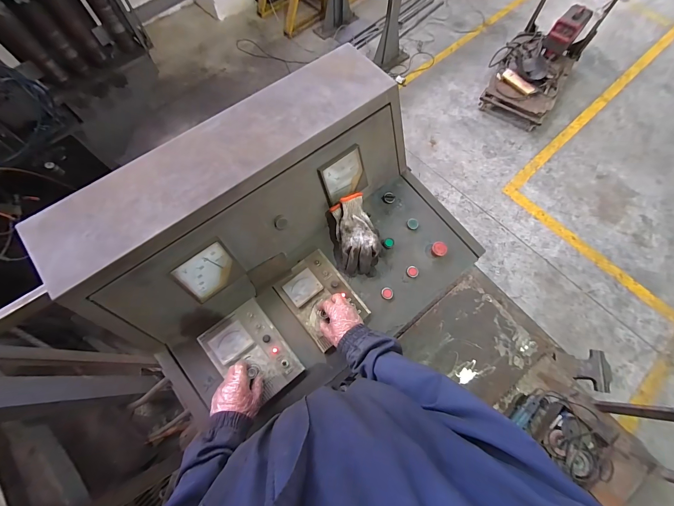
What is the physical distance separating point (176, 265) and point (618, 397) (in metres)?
2.432

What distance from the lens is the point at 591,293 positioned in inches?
82.68

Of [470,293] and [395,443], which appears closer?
[395,443]

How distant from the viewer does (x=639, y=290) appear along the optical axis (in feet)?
6.625

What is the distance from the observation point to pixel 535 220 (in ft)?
8.040

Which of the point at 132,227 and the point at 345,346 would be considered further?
the point at 345,346

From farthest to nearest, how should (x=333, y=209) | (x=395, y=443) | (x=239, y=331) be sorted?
(x=333, y=209)
(x=239, y=331)
(x=395, y=443)

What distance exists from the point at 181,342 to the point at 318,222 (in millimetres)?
414

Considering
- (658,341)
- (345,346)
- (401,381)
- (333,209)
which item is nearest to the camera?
(401,381)

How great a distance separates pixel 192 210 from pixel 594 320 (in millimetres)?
2575

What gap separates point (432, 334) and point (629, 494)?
2.992 feet

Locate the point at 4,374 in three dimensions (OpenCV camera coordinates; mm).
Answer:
(-798, 290, 700)

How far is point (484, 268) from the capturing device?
91.81 inches

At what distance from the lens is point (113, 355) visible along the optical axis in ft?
3.294

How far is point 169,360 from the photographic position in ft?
2.096

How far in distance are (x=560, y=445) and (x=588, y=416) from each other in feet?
0.736

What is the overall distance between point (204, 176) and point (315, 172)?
0.233 metres

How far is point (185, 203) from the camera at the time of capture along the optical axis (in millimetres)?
529

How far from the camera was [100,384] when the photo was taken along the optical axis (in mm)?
1010

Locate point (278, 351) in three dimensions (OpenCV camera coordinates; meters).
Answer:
(-0.130, 0.221, 0.653)

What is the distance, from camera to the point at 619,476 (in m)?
1.156

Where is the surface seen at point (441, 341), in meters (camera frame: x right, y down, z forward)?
(0.518, 0.439, 1.448)

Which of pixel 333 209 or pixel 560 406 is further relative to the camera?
pixel 560 406
